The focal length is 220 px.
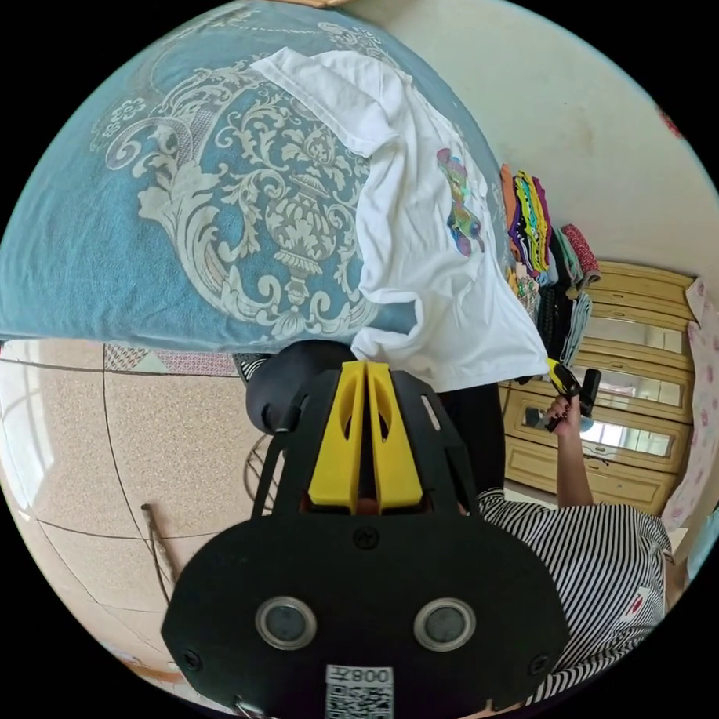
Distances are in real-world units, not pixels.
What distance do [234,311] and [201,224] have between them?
0.252 feet

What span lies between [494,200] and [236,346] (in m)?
0.97

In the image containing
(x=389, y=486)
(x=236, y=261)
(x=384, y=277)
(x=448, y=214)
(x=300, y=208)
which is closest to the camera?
(x=389, y=486)

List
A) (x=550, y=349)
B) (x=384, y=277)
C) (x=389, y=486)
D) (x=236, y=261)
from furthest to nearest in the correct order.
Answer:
(x=550, y=349)
(x=384, y=277)
(x=236, y=261)
(x=389, y=486)

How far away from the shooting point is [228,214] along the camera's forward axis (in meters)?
0.14

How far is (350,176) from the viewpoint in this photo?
8.65 inches

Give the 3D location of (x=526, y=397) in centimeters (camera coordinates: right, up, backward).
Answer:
(142.4, -30.9, -154.4)

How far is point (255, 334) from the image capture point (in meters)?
0.19

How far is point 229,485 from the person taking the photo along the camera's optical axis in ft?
2.29

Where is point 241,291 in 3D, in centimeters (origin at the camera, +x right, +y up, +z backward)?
(-9.4, 5.5, -15.9)

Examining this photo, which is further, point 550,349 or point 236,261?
point 550,349

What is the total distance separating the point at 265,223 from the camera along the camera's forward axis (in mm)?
165

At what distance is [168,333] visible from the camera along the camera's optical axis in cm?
14.5

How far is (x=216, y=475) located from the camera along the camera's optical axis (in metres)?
0.66

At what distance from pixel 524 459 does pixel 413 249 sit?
195.4cm

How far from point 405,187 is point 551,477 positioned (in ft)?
6.93

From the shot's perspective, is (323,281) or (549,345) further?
(549,345)

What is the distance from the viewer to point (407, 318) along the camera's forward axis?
28.6 cm

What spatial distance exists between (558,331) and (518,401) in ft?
2.95

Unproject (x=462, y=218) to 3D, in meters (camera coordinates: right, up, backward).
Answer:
(0.229, 0.324, -0.415)

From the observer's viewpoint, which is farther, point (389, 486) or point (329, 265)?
point (329, 265)

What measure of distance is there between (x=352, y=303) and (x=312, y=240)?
0.08 meters

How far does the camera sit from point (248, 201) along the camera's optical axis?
0.497ft
